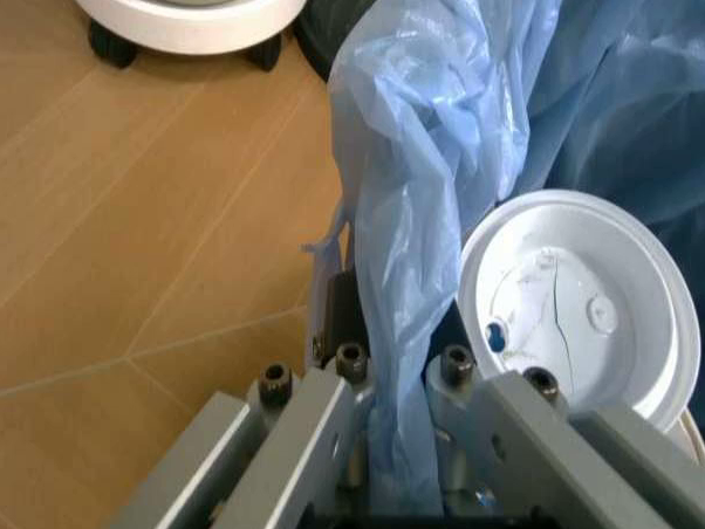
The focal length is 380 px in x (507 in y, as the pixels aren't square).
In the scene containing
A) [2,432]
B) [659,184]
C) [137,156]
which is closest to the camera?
[659,184]

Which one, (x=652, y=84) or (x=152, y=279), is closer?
(x=652, y=84)

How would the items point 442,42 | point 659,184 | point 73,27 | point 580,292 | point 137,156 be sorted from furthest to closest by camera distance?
point 73,27 → point 137,156 → point 659,184 → point 580,292 → point 442,42

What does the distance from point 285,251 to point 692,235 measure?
1.408 ft

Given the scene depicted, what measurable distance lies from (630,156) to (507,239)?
81 mm

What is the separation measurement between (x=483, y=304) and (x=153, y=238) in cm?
46.6

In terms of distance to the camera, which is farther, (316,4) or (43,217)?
(316,4)

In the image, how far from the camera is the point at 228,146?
22.75 inches

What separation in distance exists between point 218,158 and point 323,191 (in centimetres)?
16.1

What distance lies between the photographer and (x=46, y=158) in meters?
0.513

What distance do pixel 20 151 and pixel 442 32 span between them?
63.8cm

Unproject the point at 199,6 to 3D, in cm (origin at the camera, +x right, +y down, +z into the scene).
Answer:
(-21.9, -27.8, 53.8)

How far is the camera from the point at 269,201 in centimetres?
55.3

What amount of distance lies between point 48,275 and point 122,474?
0.207 metres

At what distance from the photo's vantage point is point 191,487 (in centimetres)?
6.6

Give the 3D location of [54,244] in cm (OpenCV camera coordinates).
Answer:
(-37.3, -1.9, 46.7)

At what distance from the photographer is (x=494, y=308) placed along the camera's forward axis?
0.509ft

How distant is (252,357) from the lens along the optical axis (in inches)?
18.24

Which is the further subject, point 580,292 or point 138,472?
point 138,472

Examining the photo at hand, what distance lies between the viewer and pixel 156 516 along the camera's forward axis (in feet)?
0.203

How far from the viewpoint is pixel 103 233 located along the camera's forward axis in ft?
1.590

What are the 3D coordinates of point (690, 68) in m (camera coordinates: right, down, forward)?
(0.141, -0.061, 0.157)

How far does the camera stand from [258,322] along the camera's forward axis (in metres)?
0.479
